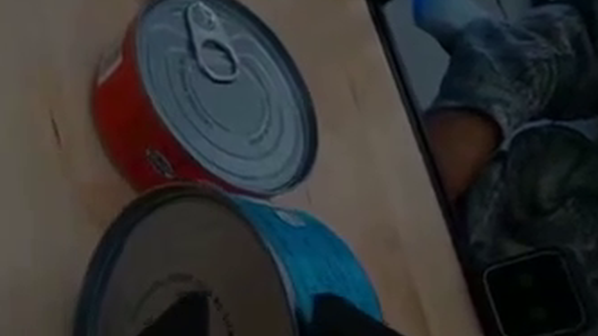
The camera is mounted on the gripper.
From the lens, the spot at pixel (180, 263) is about 12 cm away.
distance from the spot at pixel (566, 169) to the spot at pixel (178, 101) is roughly 66 cm
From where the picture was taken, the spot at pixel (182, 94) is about 19 cm away.
